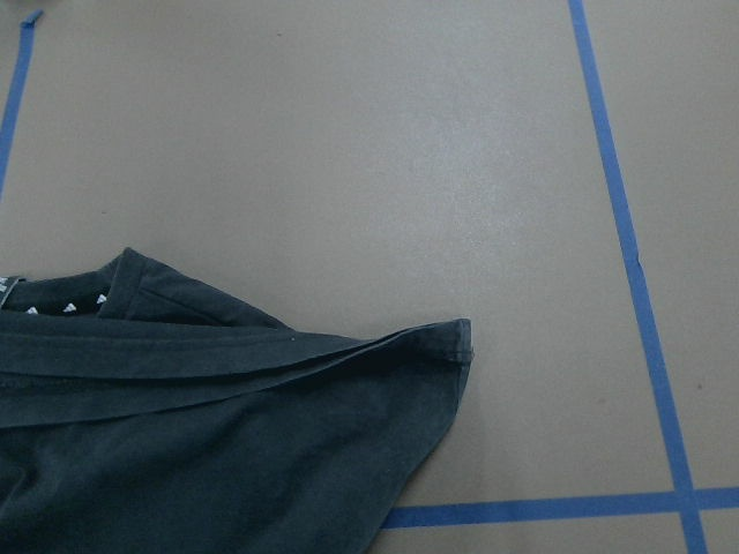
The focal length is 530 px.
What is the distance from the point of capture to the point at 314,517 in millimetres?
269

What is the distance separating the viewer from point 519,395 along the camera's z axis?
29.4 cm

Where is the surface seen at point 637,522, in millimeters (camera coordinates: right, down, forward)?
(136, 126, 270)

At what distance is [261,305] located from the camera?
0.32 m

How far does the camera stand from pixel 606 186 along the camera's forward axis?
336 millimetres

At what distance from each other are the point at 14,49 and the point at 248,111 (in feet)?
0.61

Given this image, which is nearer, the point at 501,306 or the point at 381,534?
the point at 381,534

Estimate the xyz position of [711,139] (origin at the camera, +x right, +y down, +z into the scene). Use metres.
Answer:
(0.221, -0.089, 0.346)

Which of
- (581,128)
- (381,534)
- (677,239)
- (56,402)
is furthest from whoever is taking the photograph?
(581,128)

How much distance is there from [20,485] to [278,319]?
0.16 meters

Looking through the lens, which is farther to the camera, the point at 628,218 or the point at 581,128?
the point at 581,128

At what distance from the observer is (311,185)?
342mm

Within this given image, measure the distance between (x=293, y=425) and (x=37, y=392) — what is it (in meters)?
0.15

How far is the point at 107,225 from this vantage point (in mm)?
337

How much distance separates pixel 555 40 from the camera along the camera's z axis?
376mm

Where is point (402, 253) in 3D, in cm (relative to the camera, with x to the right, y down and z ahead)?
(1.9, -1.3, 32.4)

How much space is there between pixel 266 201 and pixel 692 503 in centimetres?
29.1

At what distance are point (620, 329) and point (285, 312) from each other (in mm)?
193

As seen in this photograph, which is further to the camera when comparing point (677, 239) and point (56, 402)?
point (677, 239)

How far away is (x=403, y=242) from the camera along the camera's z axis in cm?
32.7

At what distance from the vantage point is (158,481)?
28.0cm

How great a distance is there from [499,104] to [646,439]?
0.22m

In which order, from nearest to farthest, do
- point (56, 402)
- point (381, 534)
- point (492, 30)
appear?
1. point (381, 534)
2. point (56, 402)
3. point (492, 30)
